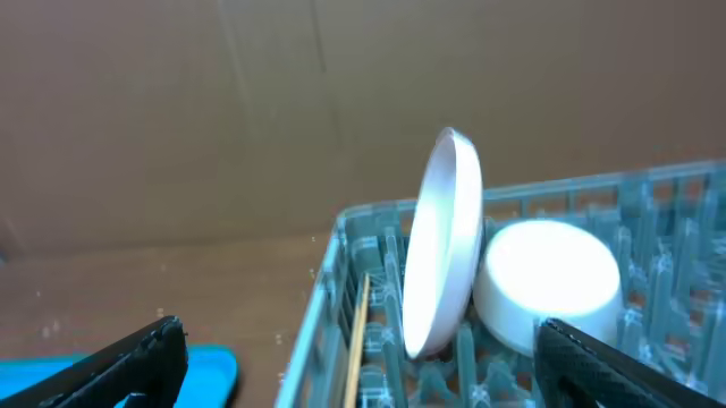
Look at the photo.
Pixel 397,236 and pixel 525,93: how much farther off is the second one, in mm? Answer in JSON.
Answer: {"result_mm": 85}
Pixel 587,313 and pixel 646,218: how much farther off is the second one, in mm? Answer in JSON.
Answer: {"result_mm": 134}
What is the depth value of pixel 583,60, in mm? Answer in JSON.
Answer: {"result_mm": 516}
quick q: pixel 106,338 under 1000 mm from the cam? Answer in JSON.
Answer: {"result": true}
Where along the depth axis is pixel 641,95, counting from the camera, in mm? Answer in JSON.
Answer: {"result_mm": 523}
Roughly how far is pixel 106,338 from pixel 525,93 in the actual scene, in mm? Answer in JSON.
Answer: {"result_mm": 670}
